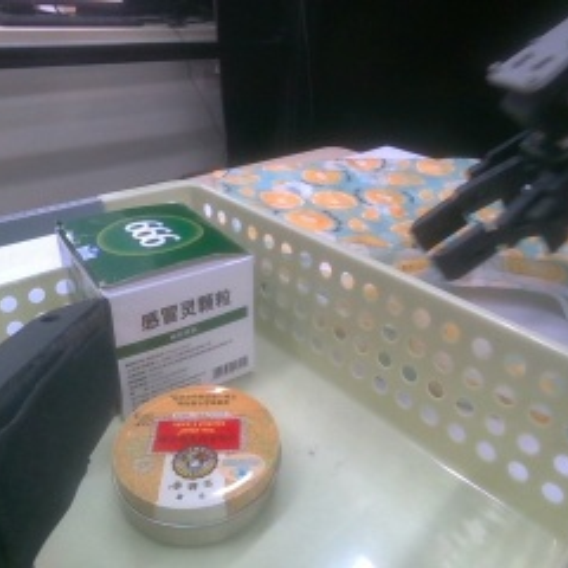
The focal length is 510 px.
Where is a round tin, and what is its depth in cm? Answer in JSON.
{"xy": [199, 443], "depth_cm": 21.7}
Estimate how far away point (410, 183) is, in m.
0.598
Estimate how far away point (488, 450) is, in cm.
22.3
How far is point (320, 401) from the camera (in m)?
0.276
